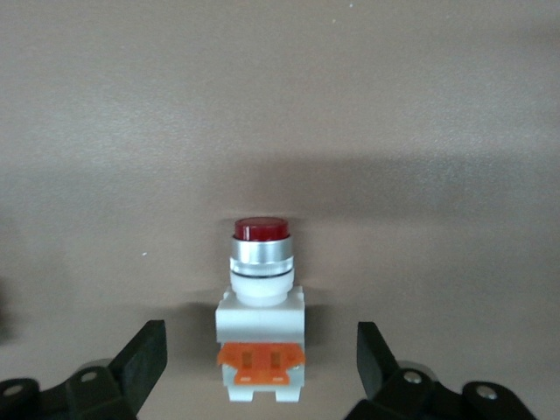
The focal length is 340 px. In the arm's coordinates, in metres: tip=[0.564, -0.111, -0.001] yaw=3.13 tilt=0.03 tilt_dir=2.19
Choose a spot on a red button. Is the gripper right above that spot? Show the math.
Red button: at (259, 229)
Spot straight below the gripper: (261, 341)
Error right in the image ≈ 0.002 m
Error up in the image ≈ 0.058 m
Image right, in the arm's axes = (cos(yaw), sin(yaw)) = (cos(3.13), sin(3.13)) = (-1.000, 0.012)
Image up, in the arm's axes = (-sin(yaw), cos(yaw)) = (-0.012, -1.000)
Move = error right × image right + error up × image up = 0.002 × (-1.000, 0.012) + 0.058 × (-0.012, -1.000) = (-0.003, -0.058) m
Target = tip + move = (0.564, -0.111) + (-0.003, -0.058) = (0.561, -0.169) m
Length of the move = √((-0.003)² + (-0.058)²) = 0.058 m
Lined up (within 0.02 m)? 0.058 ≥ 0.02, so no
